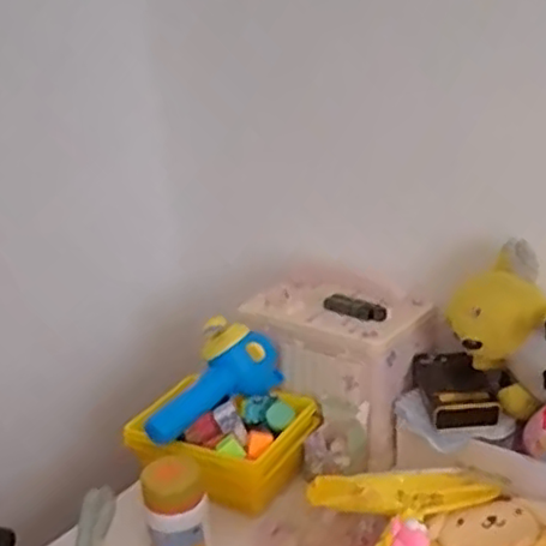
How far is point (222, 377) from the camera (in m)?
0.681
